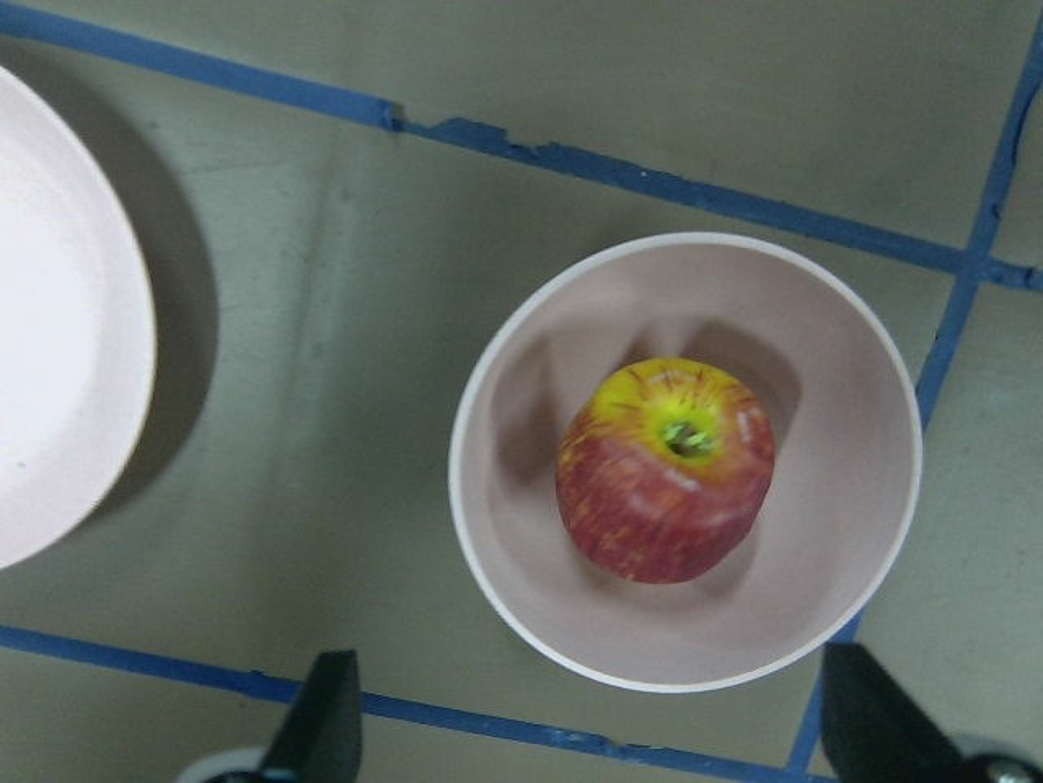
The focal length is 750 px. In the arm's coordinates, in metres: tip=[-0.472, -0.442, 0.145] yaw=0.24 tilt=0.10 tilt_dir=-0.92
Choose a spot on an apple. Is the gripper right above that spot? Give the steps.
Apple: at (664, 472)
Where the gripper would land: (543, 473)
Offset right in the picture ~ 0.037 m
Offset up in the picture ~ 0.015 m
Picture right, in the arm's axes = (cos(yaw), sin(yaw)) = (cos(0.24), sin(0.24)) = (0.971, 0.238)
Picture up, in the arm's axes = (-sin(yaw), cos(yaw)) = (-0.238, 0.971)
Move = offset right * picture right + offset up * picture up = 0.037 * (0.971, 0.238) + 0.015 * (-0.238, 0.971) = (0.032, 0.023) m
Goal = tip + move = (-0.472, -0.442) + (0.032, 0.023) = (-0.440, -0.419) m
Length of the move = sqrt(0.032**2 + 0.023**2) = 0.039 m
Lined up (within 0.02 m)? 0.039 >= 0.02, so no
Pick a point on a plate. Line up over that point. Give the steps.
Plate: at (77, 318)
Where the gripper would land: (543, 473)
Offset right in the picture ~ -0.173 m
Offset up in the picture ~ 0.062 m
Picture right, in the arm's axes = (cos(yaw), sin(yaw)) = (cos(0.24), sin(0.24)) = (0.971, 0.238)
Picture up, in the arm's axes = (-sin(yaw), cos(yaw)) = (-0.238, 0.971)
Move = offset right * picture right + offset up * picture up = -0.173 * (0.971, 0.238) + 0.062 * (-0.238, 0.971) = (-0.183, 0.019) m
Goal = tip + move = (-0.472, -0.442) + (-0.183, 0.019) = (-0.655, -0.423) m
Length of the move = sqrt((-0.183)**2 + 0.019**2) = 0.184 m
Lined up before the move (within 0.02 m)? 0.184 >= 0.02, so no
